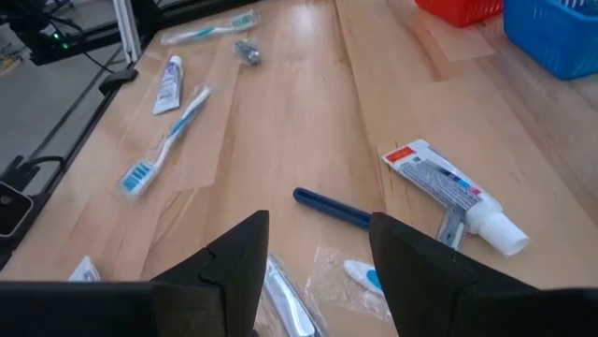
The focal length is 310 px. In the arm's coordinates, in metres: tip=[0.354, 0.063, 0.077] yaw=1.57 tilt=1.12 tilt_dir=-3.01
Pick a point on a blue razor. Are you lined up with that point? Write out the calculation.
Blue razor: pixel (333, 208)
Where the gripper would land if lowered vertically: (356, 307)
Gap right in the image ≈ -0.007 m
Gap up in the image ≈ 0.065 m
Image right, in the arm's axes = (cos(yaw), sin(yaw)) = (cos(1.57), sin(1.57)) = (0.001, 1.000)
Image up, in the arm's axes = (-sin(yaw), cos(yaw)) = (-1.000, 0.001)
Move = gap right × image right + gap up × image up = -0.007 × (0.001, 1.000) + 0.065 × (-1.000, 0.001) = (-0.065, -0.007) m
Goal = tip + move = (0.354, 0.063) + (-0.065, -0.007) = (0.289, 0.056) m
Distance to move = √((-0.065)² + (-0.007)²) = 0.065 m
Lined up (within 0.02 m)? 0.065 ≥ 0.02, so no
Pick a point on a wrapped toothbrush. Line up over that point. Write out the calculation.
Wrapped toothbrush: pixel (363, 272)
Where the gripper would land if lowered vertically: (356, 307)
Gap right in the image ≈ 0.007 m
Gap up in the image ≈ 0.017 m
Image right, in the arm's axes = (cos(yaw), sin(yaw)) = (cos(1.57), sin(1.57)) = (0.001, 1.000)
Image up, in the arm's axes = (-sin(yaw), cos(yaw)) = (-1.000, 0.001)
Move = gap right × image right + gap up × image up = 0.007 × (0.001, 1.000) + 0.017 × (-1.000, 0.001) = (-0.017, 0.007) m
Goal = tip + move = (0.354, 0.063) + (-0.017, 0.007) = (0.337, 0.070) m
Distance to move = √((-0.017)² + 0.007²) = 0.018 m
Lined up before the move (within 0.02 m)? 0.018 < 0.02, so yes
